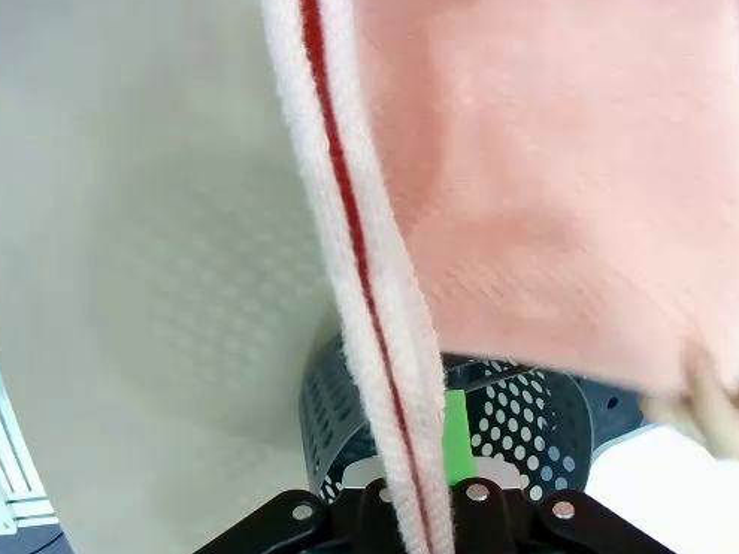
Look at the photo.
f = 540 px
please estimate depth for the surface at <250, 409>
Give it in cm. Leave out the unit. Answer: 53.0
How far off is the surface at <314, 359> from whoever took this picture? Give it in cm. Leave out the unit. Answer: 53.7
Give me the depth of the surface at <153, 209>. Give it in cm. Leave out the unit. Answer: 46.1
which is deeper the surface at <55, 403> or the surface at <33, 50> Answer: surface at <55, 403>
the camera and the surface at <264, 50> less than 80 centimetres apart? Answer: yes
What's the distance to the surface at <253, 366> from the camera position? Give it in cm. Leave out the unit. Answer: 52.0
